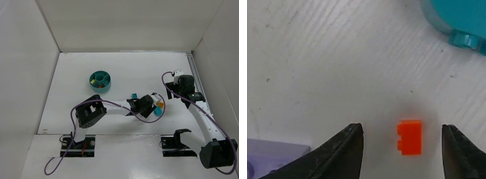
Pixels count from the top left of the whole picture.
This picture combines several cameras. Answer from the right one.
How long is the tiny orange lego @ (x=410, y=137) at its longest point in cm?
1.8 cm.
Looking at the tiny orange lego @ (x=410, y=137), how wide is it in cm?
1.2 cm.
